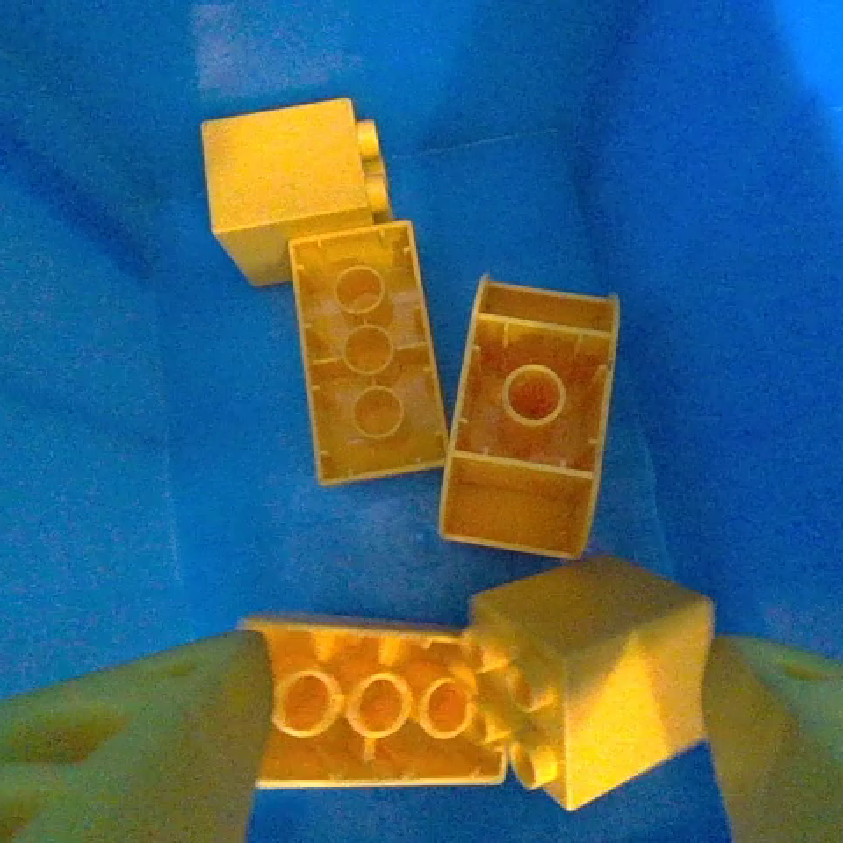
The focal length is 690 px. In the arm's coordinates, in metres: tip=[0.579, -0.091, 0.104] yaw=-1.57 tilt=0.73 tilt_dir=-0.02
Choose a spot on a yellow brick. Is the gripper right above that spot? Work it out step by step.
Yellow brick: pixel (587, 650)
Going straight down, the gripper lands at: (481, 649)
Gap right in the image ~ 0.018 m
Gap up in the image ~ 0.001 m
Image right, in the arm's axes = (cos(yaw), sin(yaw)) = (cos(-1.57), sin(-1.57)) = (0.001, -1.000)
Image up, in the arm's axes = (-sin(yaw), cos(yaw)) = (1.000, 0.001)
Move = gap right * image right + gap up * image up = 0.018 * (0.001, -1.000) + 0.001 * (1.000, 0.001) = (0.001, -0.018) m
Target = tip + move = (0.579, -0.091) + (0.001, -0.018) = (0.580, -0.109) m
Length of the move = sqrt(0.001**2 + (-0.018)**2) = 0.018 m
Lined up (within 0.02 m)? 0.018 < 0.02, so yes
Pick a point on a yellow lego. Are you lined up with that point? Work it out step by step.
Yellow lego: pixel (297, 171)
Going straight down, the gripper lands at: (481, 649)
Gap right in the image ~ -0.045 m
Gap up in the image ~ 0.111 m
Image right, in the arm's axes = (cos(yaw), sin(yaw)) = (cos(-1.57), sin(-1.57)) = (0.001, -1.000)
Image up, in the arm's axes = (-sin(yaw), cos(yaw)) = (1.000, 0.001)
Move = gap right * image right + gap up * image up = -0.045 * (0.001, -1.000) + 0.111 * (1.000, 0.001) = (0.111, 0.045) m
Target = tip + move = (0.579, -0.091) + (0.111, 0.045) = (0.690, -0.046) m
Length of the move = sqrt(0.111**2 + 0.045**2) = 0.120 m
Lined up (within 0.02 m)? 0.120 >= 0.02, so no
